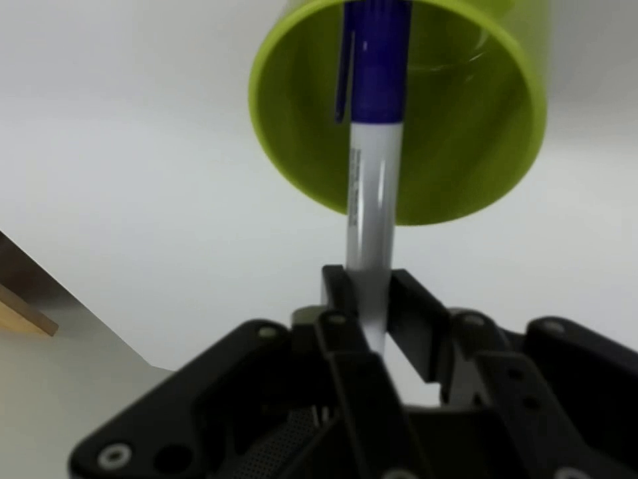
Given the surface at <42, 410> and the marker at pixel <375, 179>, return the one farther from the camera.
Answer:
the surface at <42, 410>
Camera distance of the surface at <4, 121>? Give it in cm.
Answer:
I'd say 36.9 centimeters.
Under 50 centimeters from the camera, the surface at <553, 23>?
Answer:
yes
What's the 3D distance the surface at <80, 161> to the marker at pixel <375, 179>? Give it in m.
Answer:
About 0.316 meters apart.
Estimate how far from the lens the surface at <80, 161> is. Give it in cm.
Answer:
It's roughly 38.1 centimeters from the lens.
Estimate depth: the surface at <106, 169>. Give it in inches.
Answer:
Around 14.9 inches.
